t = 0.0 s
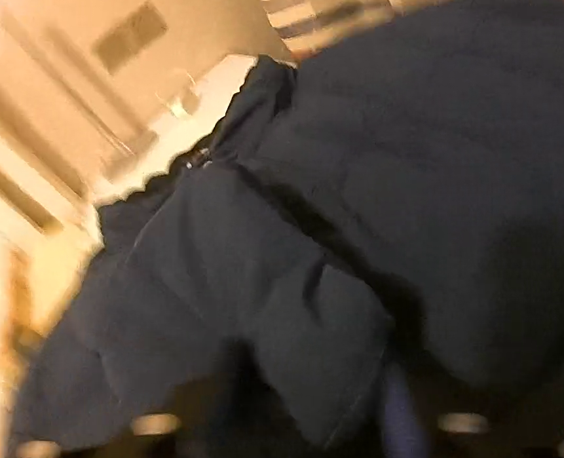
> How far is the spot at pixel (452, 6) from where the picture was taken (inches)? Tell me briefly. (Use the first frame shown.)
About 9.7 in from the camera.
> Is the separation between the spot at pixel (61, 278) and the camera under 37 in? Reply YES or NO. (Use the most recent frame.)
YES
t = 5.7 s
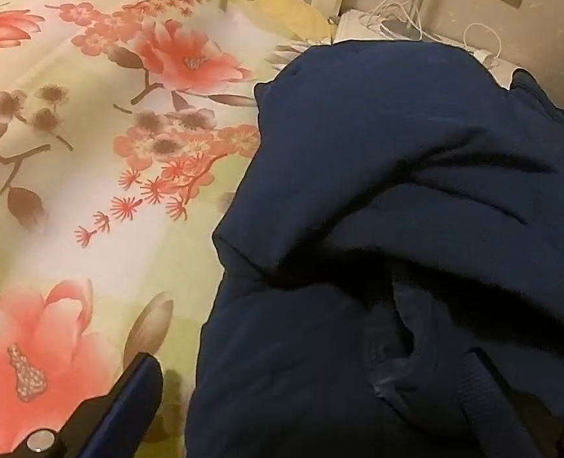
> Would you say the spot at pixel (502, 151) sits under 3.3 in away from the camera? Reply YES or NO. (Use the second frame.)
NO
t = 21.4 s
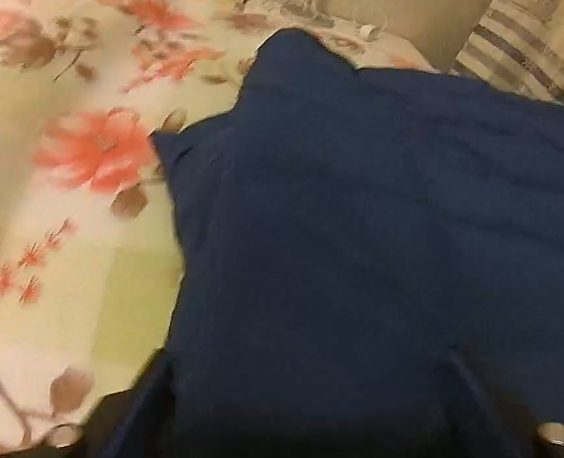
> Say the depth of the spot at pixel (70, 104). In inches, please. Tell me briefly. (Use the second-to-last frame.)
It's roughly 7.1 in from the lens.
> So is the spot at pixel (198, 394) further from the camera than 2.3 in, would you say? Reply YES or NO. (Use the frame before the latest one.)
YES
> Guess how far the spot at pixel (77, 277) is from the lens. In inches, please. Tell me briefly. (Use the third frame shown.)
It's roughly 6.1 in from the lens.
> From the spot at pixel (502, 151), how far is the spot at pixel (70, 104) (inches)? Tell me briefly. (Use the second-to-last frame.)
Just about 7.7 in.
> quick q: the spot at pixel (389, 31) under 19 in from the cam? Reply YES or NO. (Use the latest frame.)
NO
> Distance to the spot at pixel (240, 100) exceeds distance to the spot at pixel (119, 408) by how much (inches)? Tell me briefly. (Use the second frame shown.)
Estimated 6.0 in.
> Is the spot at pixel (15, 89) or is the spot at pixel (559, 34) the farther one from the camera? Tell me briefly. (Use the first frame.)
My answer is the spot at pixel (15, 89).
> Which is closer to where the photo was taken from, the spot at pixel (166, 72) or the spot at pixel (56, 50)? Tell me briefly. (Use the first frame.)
The spot at pixel (56, 50) is closer.
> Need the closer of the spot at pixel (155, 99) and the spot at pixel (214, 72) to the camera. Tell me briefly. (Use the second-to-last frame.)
The spot at pixel (155, 99) is nearer.
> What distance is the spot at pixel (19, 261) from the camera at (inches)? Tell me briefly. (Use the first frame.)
The spot at pixel (19, 261) sits about 33.8 in away.
